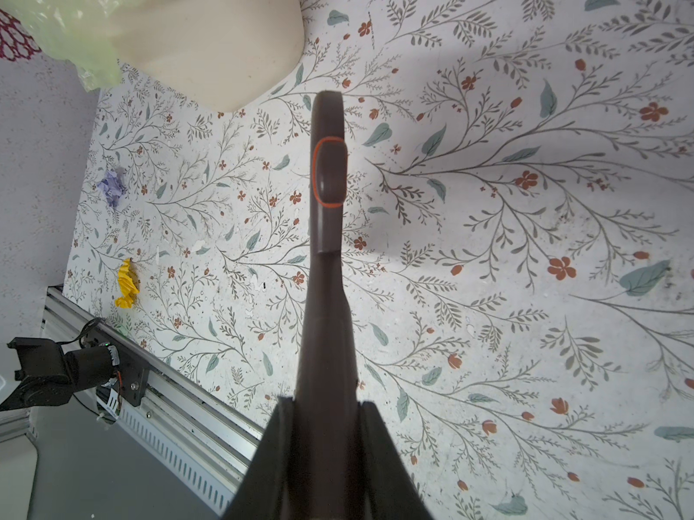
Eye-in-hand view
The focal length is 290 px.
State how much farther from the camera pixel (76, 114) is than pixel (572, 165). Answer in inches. around 13.9 inches
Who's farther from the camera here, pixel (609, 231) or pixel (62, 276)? pixel (62, 276)
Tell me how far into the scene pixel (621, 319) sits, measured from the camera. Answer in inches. around 9.4 inches
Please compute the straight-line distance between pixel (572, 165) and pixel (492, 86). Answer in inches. around 3.9 inches
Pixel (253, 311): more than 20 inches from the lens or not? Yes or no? no
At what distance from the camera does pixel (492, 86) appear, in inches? around 11.1 inches
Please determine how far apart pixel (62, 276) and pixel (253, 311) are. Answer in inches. around 24.3 inches
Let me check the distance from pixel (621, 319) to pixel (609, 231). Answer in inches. around 2.5 inches
